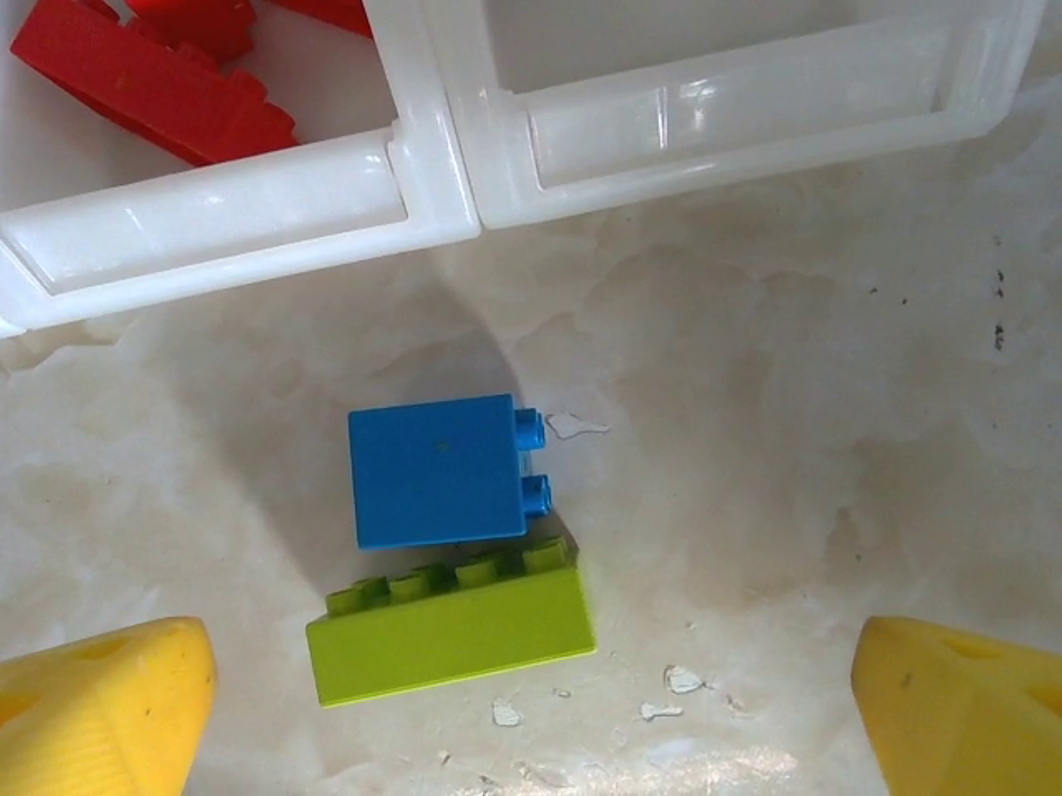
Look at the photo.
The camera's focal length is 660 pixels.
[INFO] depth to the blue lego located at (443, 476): 14.7 cm
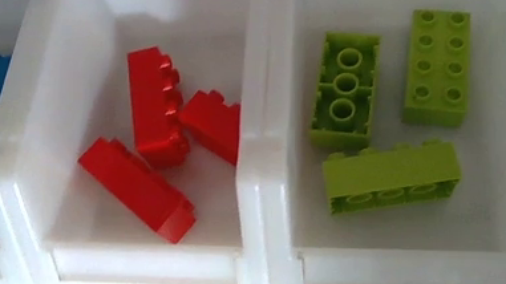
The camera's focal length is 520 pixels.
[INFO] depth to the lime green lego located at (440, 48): 28.6 cm
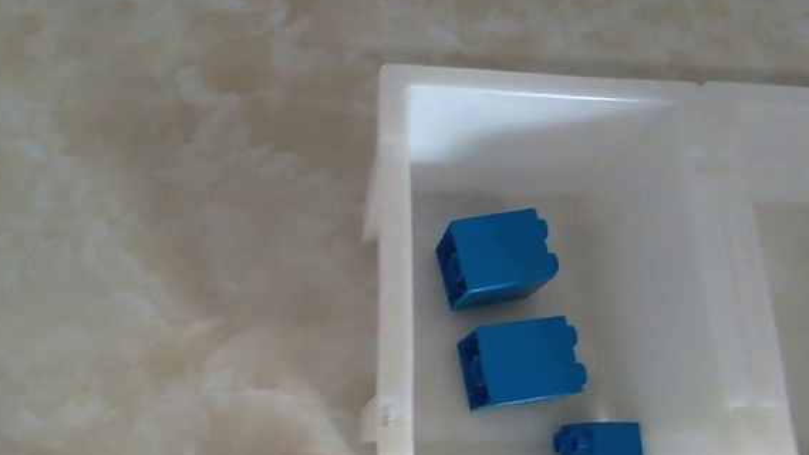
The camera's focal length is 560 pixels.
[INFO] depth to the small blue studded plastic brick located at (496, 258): 23.1 cm
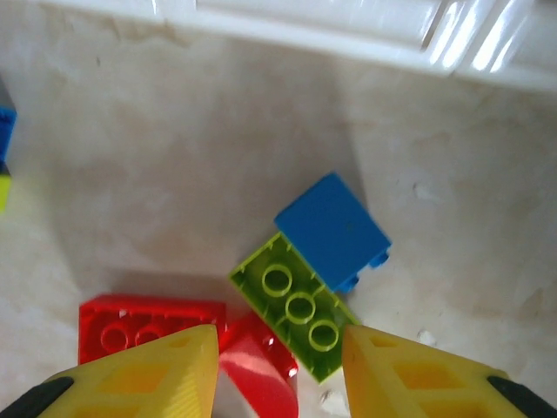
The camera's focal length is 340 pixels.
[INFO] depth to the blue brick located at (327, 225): 13.8 cm
